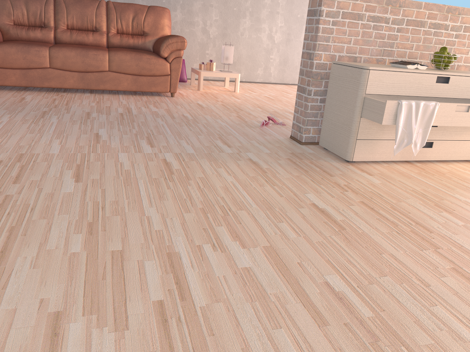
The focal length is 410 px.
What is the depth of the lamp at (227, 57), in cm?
538.2
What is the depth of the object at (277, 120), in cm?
363.0
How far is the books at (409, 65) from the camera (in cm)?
271.0
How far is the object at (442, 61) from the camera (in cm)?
285.2
